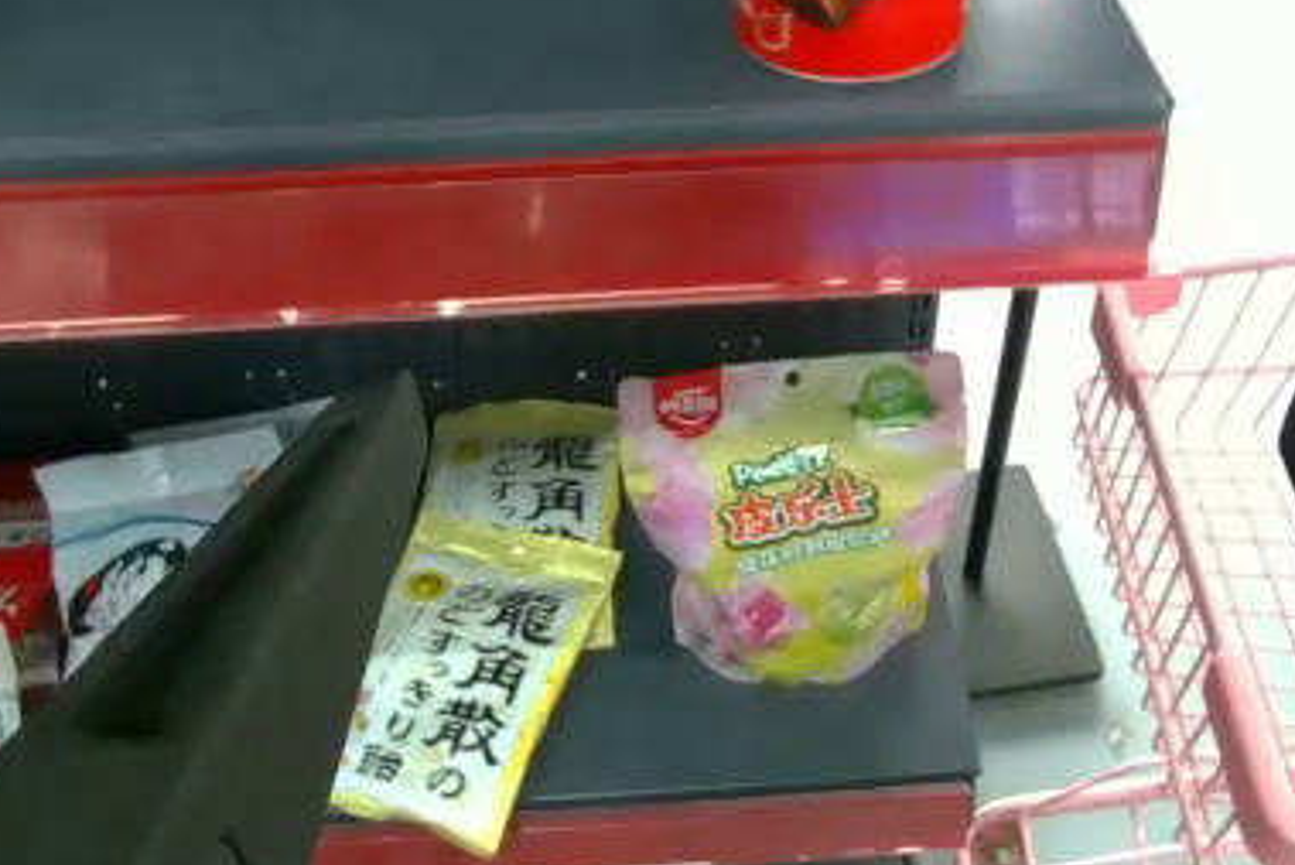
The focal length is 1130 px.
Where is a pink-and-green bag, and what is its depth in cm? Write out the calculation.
Location: (818, 521)
Edges: (647, 536), (957, 509)
Size in pixels = √((957 − 647)² + (536 − 509)²) = 311 px
Physical size ≈ 15.7 cm
Depth = focal length × physical size ÷ size in pixels = 1130 × 15.7 ÷ 311 = 57.0 cm
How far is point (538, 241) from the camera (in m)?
0.289
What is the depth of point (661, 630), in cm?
66.1
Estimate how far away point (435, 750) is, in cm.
59.0
